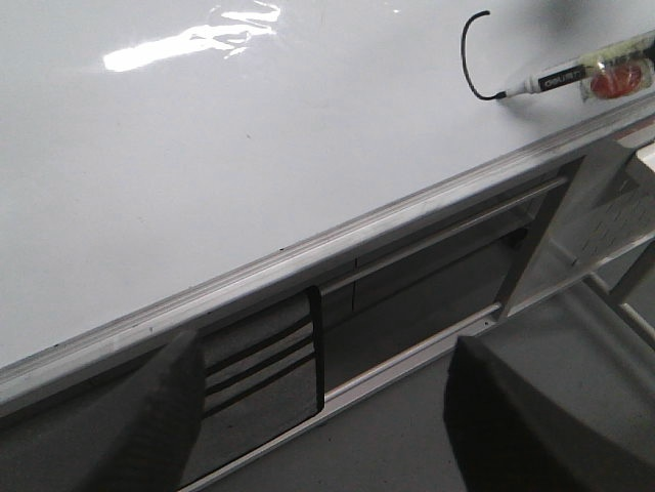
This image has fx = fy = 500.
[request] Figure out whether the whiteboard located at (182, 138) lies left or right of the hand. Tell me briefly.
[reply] For the whiteboard, it's left.
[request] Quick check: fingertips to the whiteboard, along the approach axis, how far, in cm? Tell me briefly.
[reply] The whiteboard: 18.4 cm.
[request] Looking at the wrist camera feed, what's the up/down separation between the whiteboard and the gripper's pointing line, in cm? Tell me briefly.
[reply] Target offset 1.8 cm up.
